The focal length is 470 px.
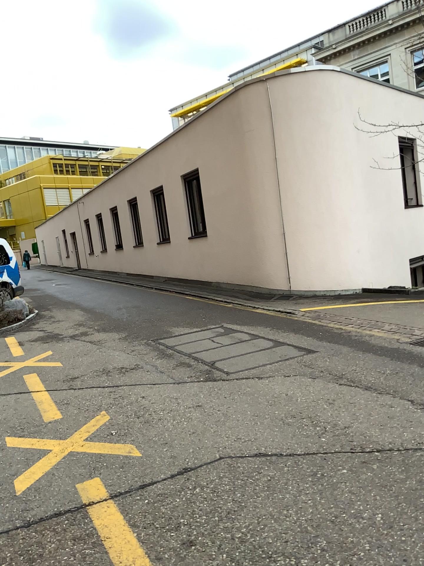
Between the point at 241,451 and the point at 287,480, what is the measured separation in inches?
18.3

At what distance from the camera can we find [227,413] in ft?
12.2

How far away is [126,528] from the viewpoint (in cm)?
235

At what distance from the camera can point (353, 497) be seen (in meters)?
2.45

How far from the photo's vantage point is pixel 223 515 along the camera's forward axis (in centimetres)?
240

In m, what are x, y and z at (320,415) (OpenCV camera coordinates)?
(0.82, 1.04, 3.51)

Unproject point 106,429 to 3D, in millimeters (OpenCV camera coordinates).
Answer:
(-798, 1154, 3561)

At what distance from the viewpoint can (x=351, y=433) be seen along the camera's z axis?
3.18 meters

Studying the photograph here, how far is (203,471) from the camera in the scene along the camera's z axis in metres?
2.85

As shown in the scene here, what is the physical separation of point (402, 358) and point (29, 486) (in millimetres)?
3519

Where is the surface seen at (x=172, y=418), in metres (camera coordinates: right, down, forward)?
(-0.31, 1.12, 3.72)

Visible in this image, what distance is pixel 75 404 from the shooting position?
13.7 feet

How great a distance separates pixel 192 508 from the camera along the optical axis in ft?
8.13

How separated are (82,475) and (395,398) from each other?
2.40 m

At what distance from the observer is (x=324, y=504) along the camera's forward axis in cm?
242
